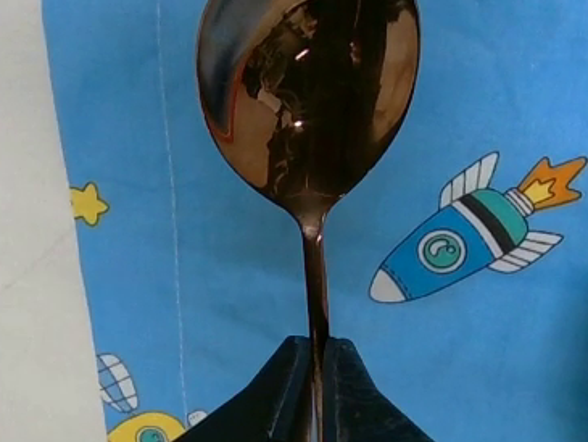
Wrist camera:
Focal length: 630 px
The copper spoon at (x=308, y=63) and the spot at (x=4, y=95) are 9.6 cm apart.
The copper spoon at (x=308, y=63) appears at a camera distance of 12.1 cm.
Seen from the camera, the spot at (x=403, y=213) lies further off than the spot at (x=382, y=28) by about 3.1 cm.
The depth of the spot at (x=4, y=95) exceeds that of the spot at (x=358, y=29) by 5.6 cm.
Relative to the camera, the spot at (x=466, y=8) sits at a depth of 13.2 cm.
